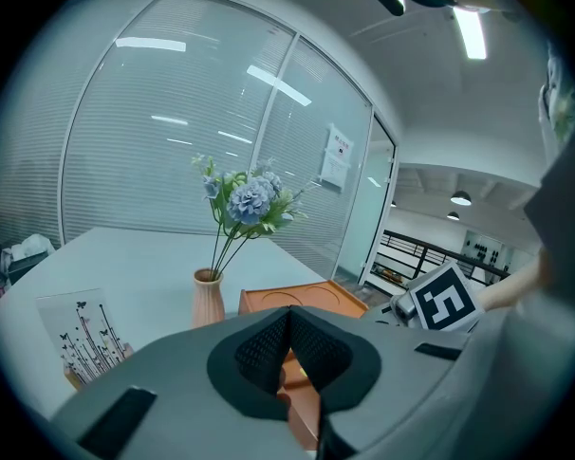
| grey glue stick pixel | not visible |
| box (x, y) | (297, 300) |
